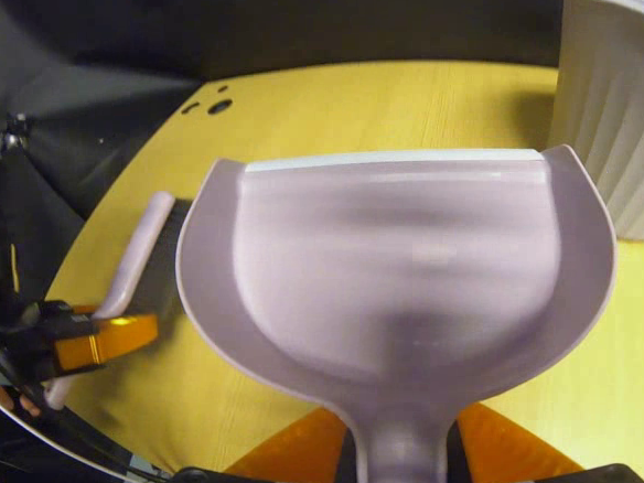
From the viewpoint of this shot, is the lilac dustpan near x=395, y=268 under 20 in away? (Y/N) Y
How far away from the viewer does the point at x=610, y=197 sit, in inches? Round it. I'd estimate 7 in.
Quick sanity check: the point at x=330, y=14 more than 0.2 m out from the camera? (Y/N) Y
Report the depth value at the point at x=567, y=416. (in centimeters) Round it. Close to 16 cm.
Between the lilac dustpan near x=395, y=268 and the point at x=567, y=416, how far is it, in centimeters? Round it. Close to 16 cm.
